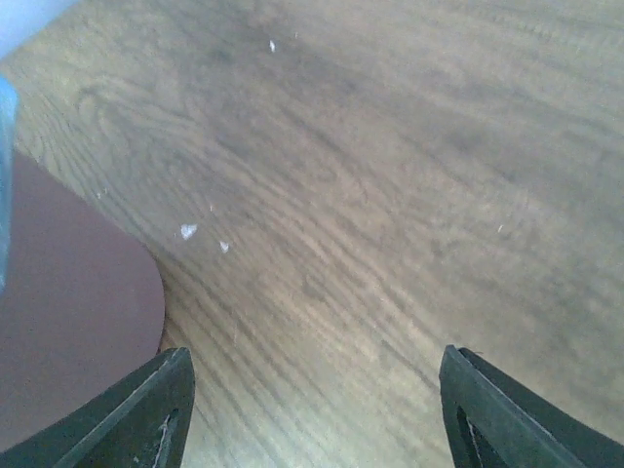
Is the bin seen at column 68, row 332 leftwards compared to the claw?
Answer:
Yes.
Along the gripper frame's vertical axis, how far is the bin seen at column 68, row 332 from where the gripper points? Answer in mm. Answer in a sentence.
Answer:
The gripper's vertical error to the bin seen at column 68, row 332, expressed in its own frame, is 52 mm down.
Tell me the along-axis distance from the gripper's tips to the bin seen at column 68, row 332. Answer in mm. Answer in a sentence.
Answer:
The axial distance from the jaws to the bin seen at column 68, row 332 is 75 mm.
